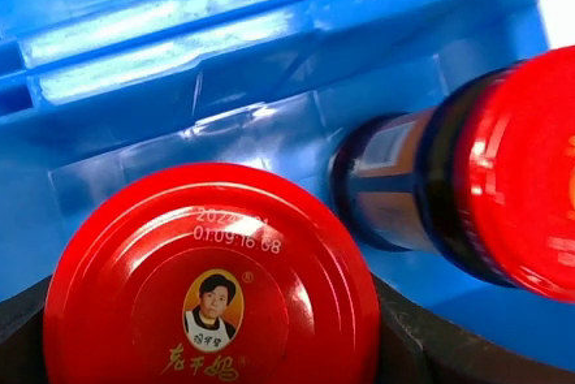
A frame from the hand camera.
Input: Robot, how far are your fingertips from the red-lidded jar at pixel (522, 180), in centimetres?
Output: 8.4 cm
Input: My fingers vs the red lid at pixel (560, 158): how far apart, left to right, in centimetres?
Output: 8.6 cm to the right
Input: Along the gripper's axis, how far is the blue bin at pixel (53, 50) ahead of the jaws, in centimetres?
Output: 4.1 cm
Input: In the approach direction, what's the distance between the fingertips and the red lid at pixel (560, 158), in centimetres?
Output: 0.9 cm
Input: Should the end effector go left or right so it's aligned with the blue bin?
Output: left
